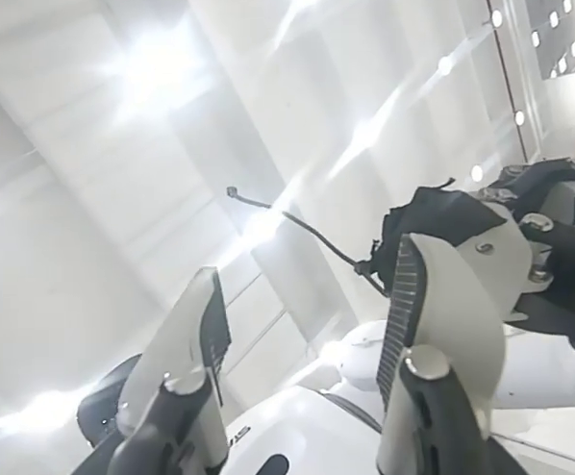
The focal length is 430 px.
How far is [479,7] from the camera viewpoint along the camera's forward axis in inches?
267.07

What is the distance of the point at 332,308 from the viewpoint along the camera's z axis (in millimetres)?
6078

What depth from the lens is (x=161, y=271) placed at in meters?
5.561

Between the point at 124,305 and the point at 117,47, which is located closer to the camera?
the point at 117,47

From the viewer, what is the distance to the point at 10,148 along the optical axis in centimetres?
478.3

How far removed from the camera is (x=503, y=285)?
0.139 meters

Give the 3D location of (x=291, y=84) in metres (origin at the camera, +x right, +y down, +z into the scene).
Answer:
(0.078, -1.999, 5.799)

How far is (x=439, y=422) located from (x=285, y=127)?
5.907 metres

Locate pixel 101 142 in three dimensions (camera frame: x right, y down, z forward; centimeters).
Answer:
(-211.6, -105.9, 505.2)

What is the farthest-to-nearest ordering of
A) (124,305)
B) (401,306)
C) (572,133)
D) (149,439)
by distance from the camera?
(572,133)
(124,305)
(401,306)
(149,439)

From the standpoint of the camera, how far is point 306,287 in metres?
6.139

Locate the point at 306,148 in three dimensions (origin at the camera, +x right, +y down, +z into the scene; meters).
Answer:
(0.274, -1.172, 5.890)

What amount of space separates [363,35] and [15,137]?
4585 millimetres

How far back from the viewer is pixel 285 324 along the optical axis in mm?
6140

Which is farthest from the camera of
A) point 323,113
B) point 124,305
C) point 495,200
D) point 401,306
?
point 323,113

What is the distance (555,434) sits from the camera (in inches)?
217.09

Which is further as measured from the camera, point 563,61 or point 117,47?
point 563,61

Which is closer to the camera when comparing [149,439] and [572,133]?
[149,439]

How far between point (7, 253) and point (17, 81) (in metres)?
1.791

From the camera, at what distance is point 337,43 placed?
600.2 centimetres

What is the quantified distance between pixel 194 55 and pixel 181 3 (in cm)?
56.9

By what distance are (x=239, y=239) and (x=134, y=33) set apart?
274.7cm

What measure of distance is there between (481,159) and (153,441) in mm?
7740
